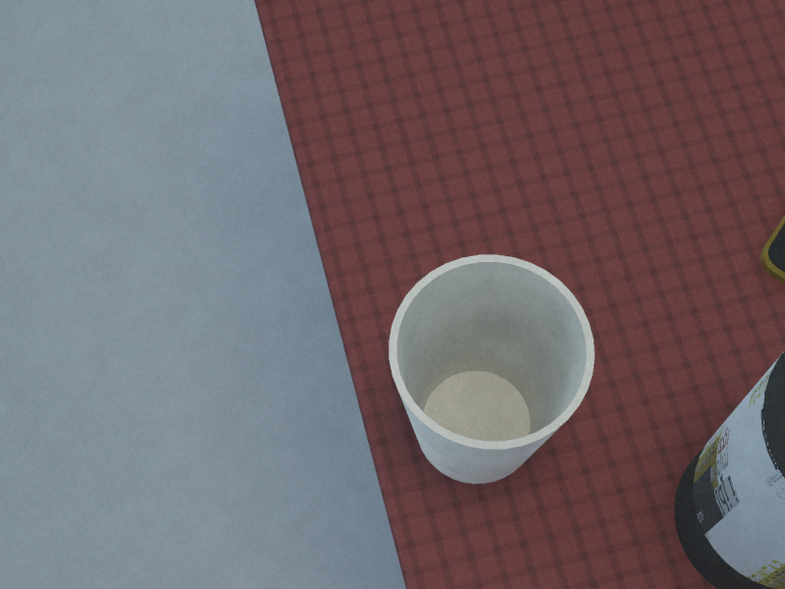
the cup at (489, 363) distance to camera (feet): 1.9
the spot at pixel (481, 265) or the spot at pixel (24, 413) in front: spot at pixel (481, 265)
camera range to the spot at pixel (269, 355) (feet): 4.7
